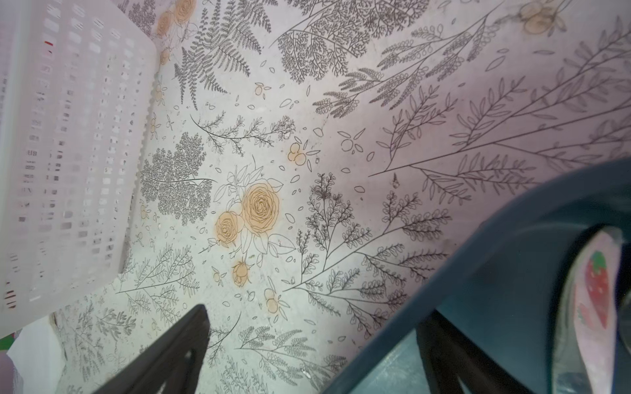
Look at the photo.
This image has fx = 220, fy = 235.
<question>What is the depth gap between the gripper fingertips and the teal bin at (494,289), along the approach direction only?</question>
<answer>0.5 inches.</answer>
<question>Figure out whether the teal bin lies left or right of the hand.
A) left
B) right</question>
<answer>B</answer>
